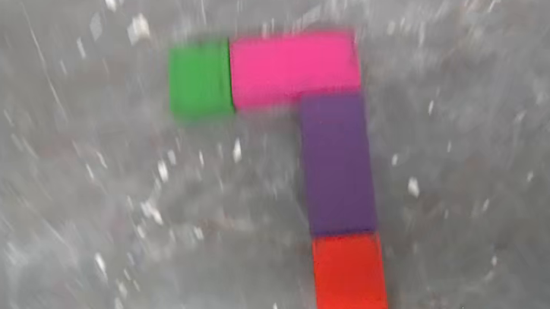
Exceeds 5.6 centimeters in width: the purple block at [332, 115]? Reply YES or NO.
NO.
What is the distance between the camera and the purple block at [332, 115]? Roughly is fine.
23 centimeters.
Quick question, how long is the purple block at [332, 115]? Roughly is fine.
6 centimeters.
